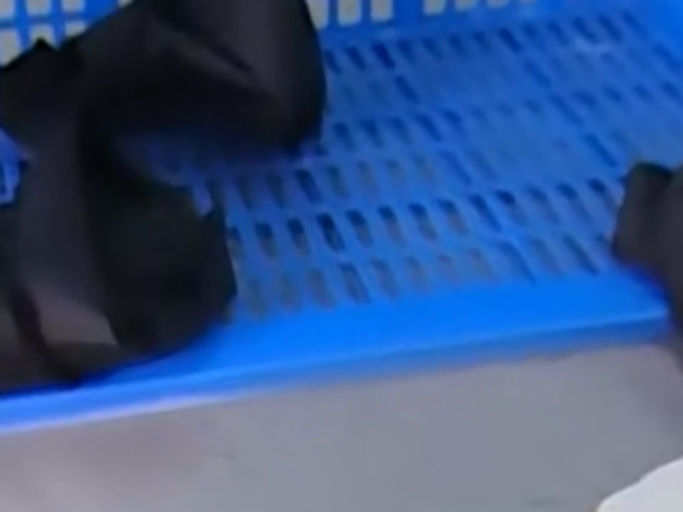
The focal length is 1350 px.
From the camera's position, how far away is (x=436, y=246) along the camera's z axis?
68.4 centimetres

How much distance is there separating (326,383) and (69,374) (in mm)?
115

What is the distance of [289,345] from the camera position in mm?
614

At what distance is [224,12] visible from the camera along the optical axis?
67.2 cm

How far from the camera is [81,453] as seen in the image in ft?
1.833

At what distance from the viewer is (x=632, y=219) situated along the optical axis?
65.6cm

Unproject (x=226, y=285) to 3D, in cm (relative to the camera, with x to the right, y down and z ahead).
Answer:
(-5.3, 1.4, 61.9)

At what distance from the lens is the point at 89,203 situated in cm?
60.9

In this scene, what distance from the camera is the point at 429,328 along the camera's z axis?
62.8cm

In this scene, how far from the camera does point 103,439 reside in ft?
1.861

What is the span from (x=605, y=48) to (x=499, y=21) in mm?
66

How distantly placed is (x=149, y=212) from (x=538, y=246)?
194 mm

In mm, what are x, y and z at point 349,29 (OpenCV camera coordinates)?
(2, -137, 846)

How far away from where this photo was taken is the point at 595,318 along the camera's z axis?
25.07 inches

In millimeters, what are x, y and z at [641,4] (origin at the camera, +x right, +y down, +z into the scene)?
(182, -153, 885)

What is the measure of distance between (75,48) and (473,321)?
244mm

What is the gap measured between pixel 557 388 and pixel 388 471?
0.094 m
